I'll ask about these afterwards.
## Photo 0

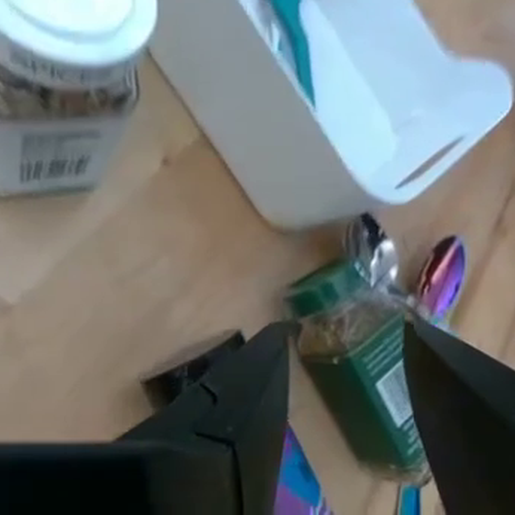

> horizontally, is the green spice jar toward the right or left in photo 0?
Right.
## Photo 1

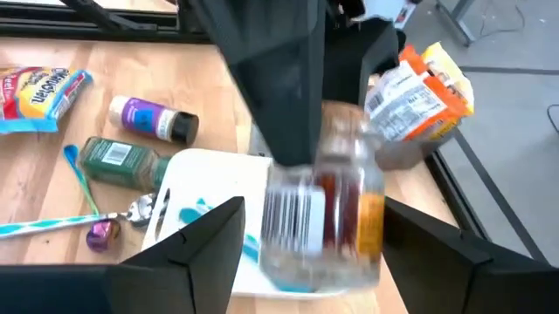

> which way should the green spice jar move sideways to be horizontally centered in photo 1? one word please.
Right.
